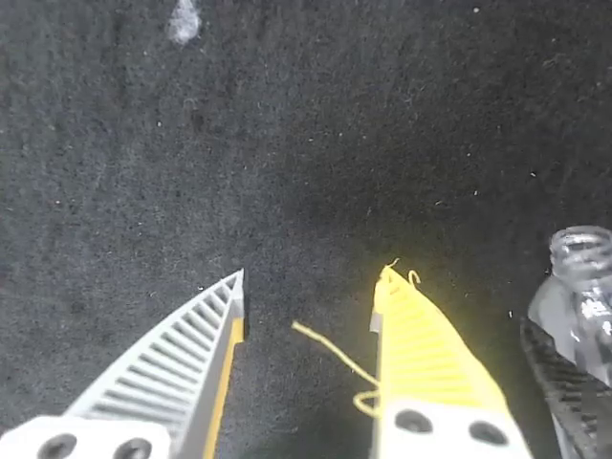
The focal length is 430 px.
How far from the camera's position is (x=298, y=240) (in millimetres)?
155

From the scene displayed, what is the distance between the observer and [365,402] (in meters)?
0.182

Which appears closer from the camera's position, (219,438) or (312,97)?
(312,97)

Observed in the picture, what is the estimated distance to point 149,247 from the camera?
0.154 metres

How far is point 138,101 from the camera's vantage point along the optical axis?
0.137 meters

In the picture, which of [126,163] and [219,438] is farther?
[219,438]

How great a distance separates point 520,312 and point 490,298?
0.047ft

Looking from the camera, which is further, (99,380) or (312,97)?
(312,97)

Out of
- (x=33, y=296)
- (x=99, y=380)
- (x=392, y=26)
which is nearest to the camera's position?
(x=99, y=380)

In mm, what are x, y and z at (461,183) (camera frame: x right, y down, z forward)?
(57, -14, 149)

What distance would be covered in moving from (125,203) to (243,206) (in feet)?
0.130

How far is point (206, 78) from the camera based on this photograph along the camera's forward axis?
13.5cm

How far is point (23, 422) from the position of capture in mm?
179

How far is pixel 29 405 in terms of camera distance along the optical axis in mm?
176

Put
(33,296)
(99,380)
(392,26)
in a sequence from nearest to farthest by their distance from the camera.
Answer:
(99,380) < (392,26) < (33,296)

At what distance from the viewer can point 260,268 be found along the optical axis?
0.519ft

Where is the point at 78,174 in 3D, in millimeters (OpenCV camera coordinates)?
(-71, -16, 144)

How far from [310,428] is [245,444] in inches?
1.13

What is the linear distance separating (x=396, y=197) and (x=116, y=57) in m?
0.100

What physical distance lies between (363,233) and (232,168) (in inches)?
2.02

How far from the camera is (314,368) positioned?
174 mm

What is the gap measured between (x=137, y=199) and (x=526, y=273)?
0.469ft

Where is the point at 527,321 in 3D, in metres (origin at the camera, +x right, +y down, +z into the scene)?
(0.084, 0.036, 0.158)
